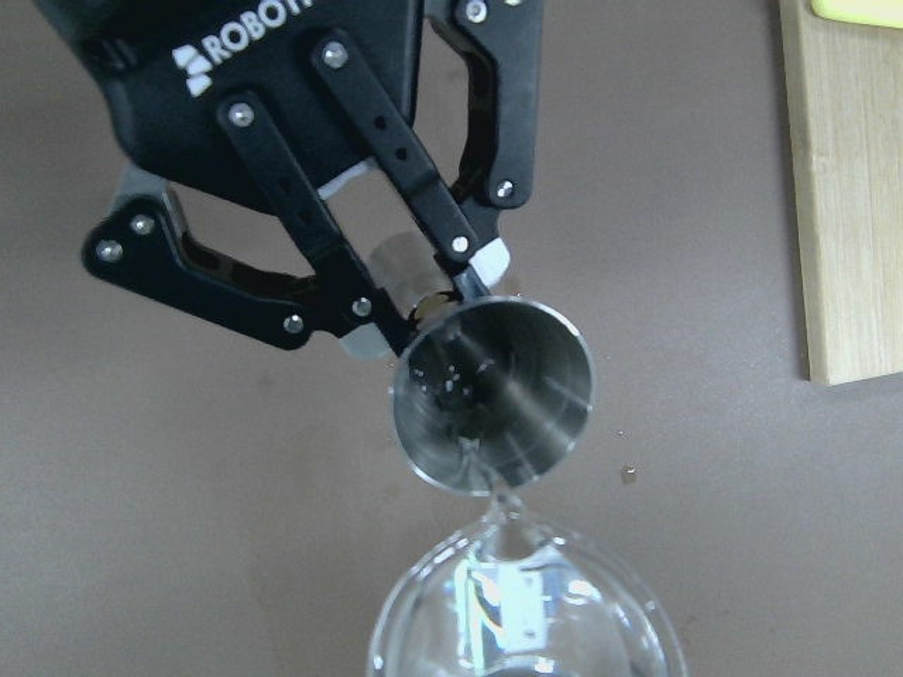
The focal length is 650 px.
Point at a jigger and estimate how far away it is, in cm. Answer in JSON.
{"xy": [494, 380], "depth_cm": 17.2}
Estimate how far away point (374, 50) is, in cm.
15.2
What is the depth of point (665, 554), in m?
0.438
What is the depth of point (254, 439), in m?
0.386
